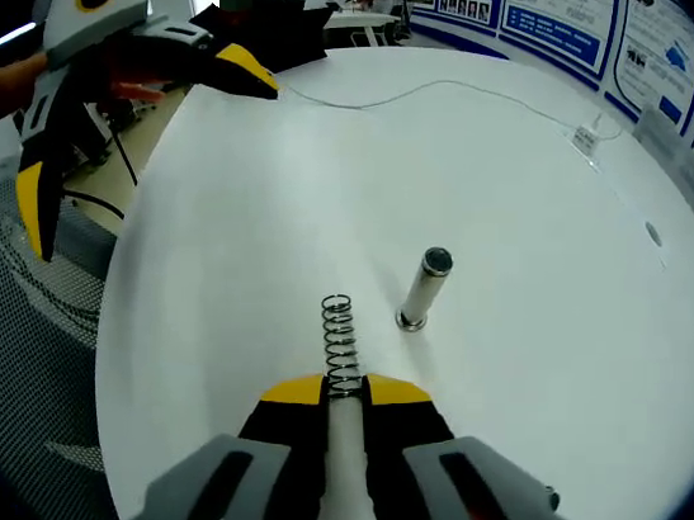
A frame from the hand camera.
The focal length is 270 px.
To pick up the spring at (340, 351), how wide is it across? Best guess: 1.5 centimetres.
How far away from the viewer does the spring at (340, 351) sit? Looks like 12.8 centimetres.
